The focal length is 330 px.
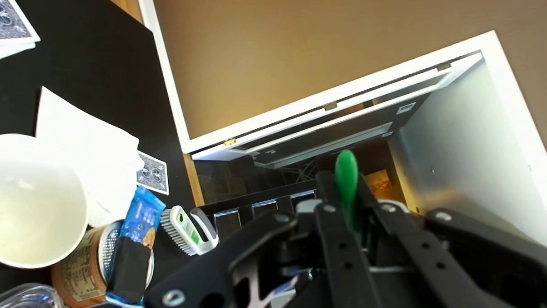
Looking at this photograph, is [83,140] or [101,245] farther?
[83,140]

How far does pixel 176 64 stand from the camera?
260.3cm

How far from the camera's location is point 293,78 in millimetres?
2361

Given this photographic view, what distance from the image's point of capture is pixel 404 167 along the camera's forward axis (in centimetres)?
507.4

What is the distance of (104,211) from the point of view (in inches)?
17.44

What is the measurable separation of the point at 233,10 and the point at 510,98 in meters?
1.899

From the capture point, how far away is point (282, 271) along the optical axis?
122 millimetres

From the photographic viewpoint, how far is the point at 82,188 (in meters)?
0.337

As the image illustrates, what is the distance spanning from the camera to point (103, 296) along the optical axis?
33.5 centimetres

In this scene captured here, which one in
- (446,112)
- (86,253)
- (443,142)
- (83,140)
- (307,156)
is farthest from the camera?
(307,156)

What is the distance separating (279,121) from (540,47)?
1.659m

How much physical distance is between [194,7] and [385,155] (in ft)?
12.968

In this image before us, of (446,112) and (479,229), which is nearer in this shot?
(479,229)

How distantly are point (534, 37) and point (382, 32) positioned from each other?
2.793 feet

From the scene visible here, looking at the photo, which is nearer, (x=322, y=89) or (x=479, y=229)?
(x=479, y=229)

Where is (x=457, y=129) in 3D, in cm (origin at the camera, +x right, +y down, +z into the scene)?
(165.5, -21.6, 296.1)

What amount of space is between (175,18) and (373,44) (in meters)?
1.500

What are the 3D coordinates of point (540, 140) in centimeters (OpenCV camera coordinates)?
(150.7, -7.4, 184.6)

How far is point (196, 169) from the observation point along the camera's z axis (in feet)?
9.146

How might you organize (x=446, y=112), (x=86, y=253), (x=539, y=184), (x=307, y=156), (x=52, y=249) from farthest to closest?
(x=307, y=156), (x=446, y=112), (x=539, y=184), (x=86, y=253), (x=52, y=249)

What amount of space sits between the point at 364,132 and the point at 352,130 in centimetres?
48.7

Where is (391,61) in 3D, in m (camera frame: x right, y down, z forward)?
(0.780, -0.609, 2.186)

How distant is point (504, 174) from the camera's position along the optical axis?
240.8 centimetres
